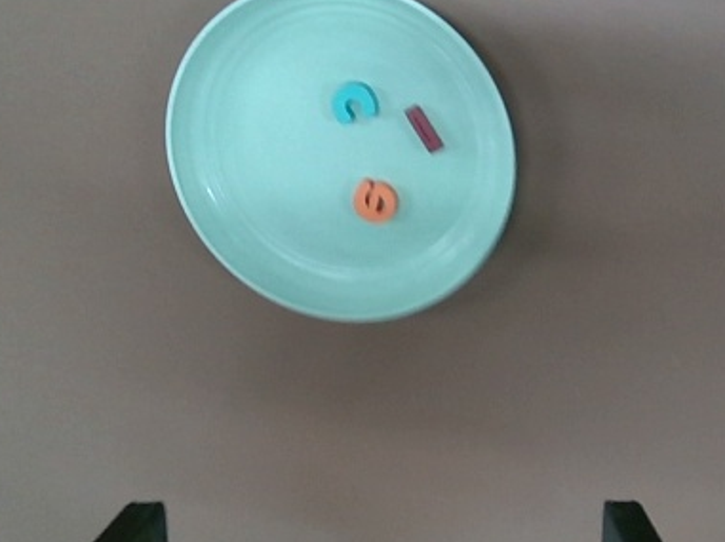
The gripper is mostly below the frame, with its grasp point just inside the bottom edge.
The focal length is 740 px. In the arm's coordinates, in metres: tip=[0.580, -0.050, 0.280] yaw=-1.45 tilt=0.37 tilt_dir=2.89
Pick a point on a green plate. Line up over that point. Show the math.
Green plate: pixel (269, 164)
Going straight down, the gripper lands at: (480, 146)
Offset right in the image: about -0.124 m
Offset up in the image: about -0.014 m
Image right, in the arm's axes = (cos(yaw), sin(yaw)) = (cos(-1.45), sin(-1.45)) = (0.121, -0.993)
Image up, in the arm's axes = (-sin(yaw), cos(yaw)) = (0.993, 0.121)
Move = offset right * image right + offset up * image up = -0.124 * (0.121, -0.993) + (-0.014) * (0.993, 0.121) = (-0.029, 0.121) m
Goal = tip + move = (0.580, -0.050) + (-0.029, 0.121) = (0.551, 0.071) m
Distance to move = sqrt((-0.029)^2 + 0.121^2) = 0.124 m
Lined up already (within 0.02 m)? 0.124 >= 0.02, so no
